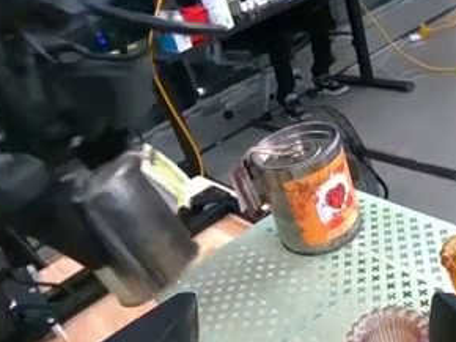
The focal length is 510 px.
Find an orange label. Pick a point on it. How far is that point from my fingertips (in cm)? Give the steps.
Where the fingertips would meet: pixel (325, 310), depth ≈ 10.9 cm
Orange label: pixel (319, 193), depth ≈ 41.0 cm
Ahead = object depth - fingertip depth = 41.0 - 10.9 = 30.1 cm
Right of the fingertips ≈ 2.5 cm
Down from the fingertips ≈ -4.3 cm
Straight-line distance = sqrt(ahead^2 + right^2 + down^2) = sqrt(30.1^2 + 2.5^2 + (-4.3)^2) = 30.5 cm
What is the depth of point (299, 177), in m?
0.40
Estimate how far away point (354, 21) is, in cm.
321.2
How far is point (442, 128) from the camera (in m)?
2.60
